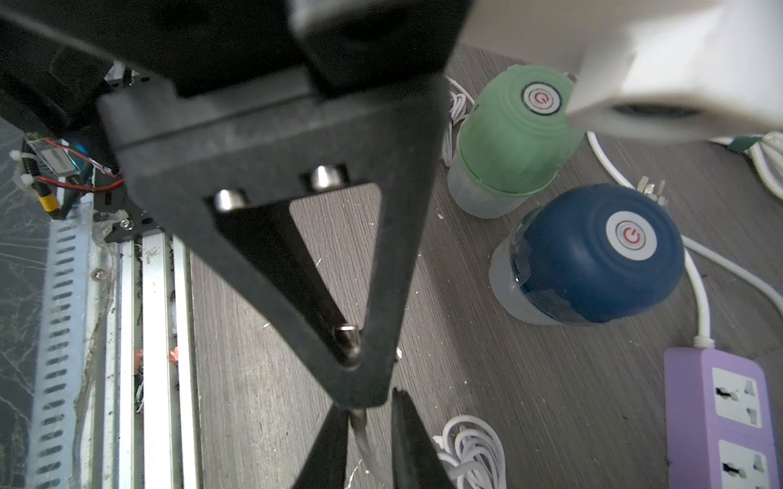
Along the tool's pointing axis, how far past the tip is the mint green grinder?
A) 4.5 cm
B) 9.8 cm
C) 6.6 cm
D) 14.4 cm
Answer:
D
As seen by the hand camera, should the hand move up or down to line up on the mint green grinder?
A) down
B) up
Answer:
B
What's the horizontal offset of the mint green grinder from the tool tip in this view?
A) right 9.9 cm
B) left 9.9 cm
Answer:
A
